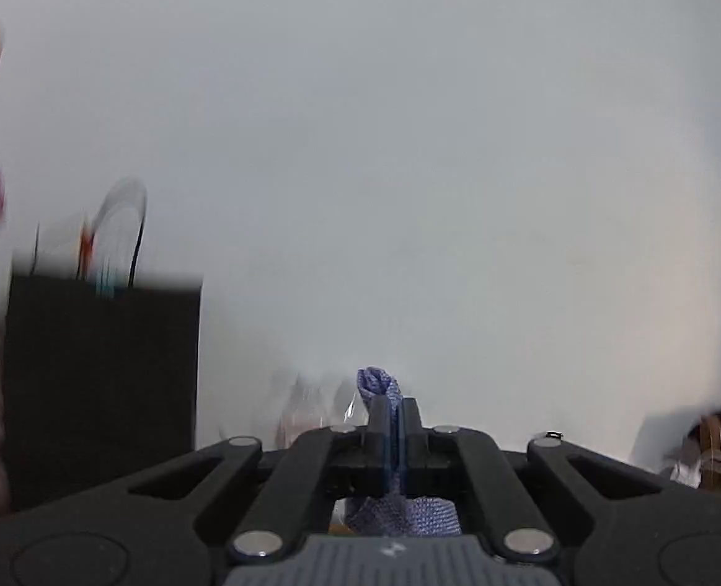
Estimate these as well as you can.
Estimate, in the real 3D scene, the distance from the spot at pixel 578,82 to the spot at pixel 319,1. Give it in m. Number only.
Answer:
0.495
Estimate, in the real 3D scene, the distance from the spot at pixel 630,187 to the spot at pixel 534,278. Give it in m. Number only.
Answer:
0.299
Estimate, in the real 3D scene, the distance from the spot at pixel 564,401 to the spot at pixel 204,78. Give it in m. Number only.
Answer:
0.794
What distance is the spot at pixel 204,78 from the camera at, in m? Number only.
Answer:
0.604
How far away does the spot at pixel 630,187 sit from the point where this was shot, in m? Number only.
Answer:
0.771
